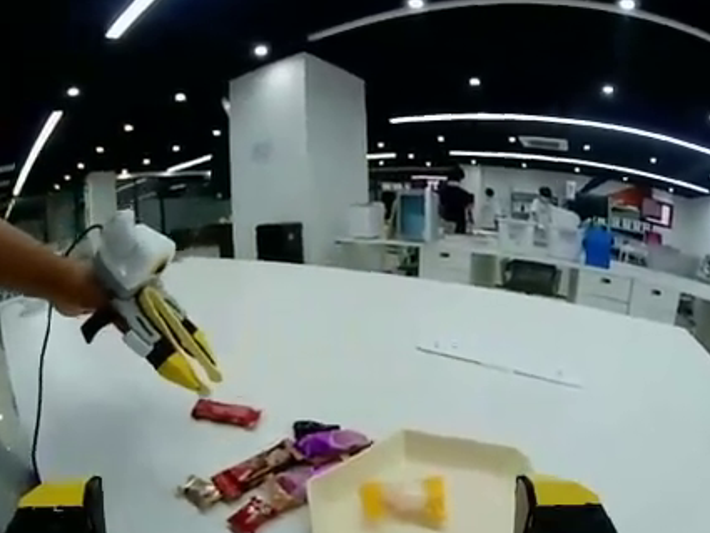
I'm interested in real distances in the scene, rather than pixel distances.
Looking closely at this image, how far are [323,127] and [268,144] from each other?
0.526 m

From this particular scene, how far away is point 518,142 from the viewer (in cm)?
557.1

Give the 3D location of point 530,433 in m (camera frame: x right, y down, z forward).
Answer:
(0.216, 0.186, 0.347)

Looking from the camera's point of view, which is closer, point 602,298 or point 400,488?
point 400,488

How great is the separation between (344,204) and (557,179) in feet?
15.242

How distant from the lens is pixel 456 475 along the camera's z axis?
0.279 meters

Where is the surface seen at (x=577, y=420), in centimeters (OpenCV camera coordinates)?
(30.0, 18.3, 36.4)

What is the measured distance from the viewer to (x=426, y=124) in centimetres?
554.8

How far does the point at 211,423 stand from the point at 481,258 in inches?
101.22

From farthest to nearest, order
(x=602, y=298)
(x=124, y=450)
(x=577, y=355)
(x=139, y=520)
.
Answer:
(x=602, y=298) > (x=577, y=355) > (x=124, y=450) > (x=139, y=520)

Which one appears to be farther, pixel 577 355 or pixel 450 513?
pixel 577 355

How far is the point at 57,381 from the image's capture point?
0.406 meters

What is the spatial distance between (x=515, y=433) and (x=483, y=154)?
20.446 ft

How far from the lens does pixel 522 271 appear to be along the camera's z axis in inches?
122.54

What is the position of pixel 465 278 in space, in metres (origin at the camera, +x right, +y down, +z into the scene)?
(0.790, 0.065, 2.443)

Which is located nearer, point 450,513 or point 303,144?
point 450,513

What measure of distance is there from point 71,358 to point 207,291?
0.561 meters

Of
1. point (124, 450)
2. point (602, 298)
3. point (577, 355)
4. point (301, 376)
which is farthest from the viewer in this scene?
point (602, 298)

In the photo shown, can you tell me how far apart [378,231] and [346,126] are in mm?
1220

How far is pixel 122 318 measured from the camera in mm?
308

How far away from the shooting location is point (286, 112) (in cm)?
292.9

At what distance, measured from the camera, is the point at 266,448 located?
322 mm

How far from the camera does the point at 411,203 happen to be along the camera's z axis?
8.631ft
